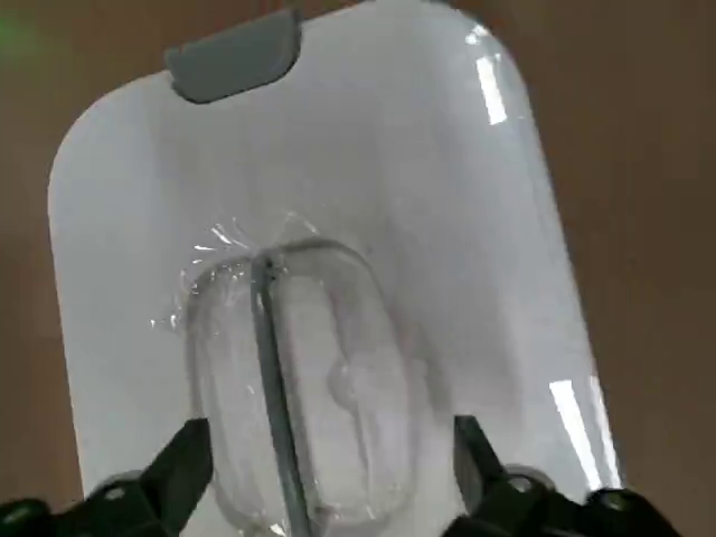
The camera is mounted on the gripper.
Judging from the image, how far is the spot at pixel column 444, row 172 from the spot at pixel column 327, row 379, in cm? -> Best guess: 11.0 cm.
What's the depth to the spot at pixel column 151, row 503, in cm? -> The camera is 10.5 cm from the spot at pixel column 151, row 503.
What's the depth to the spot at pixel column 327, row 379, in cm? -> Its depth is about 20.5 cm.
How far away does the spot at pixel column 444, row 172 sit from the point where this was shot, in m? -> Estimated at 0.194 m.
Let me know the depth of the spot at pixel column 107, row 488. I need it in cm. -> About 10.0 cm from the camera.
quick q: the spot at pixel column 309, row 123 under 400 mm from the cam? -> yep
